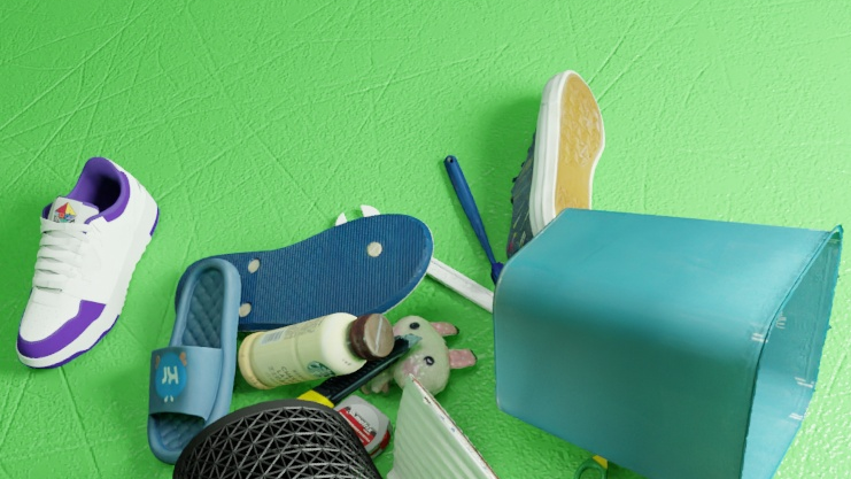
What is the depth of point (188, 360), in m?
0.993
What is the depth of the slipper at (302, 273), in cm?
105.7
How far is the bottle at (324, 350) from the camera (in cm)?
97.5
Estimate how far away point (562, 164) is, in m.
1.011
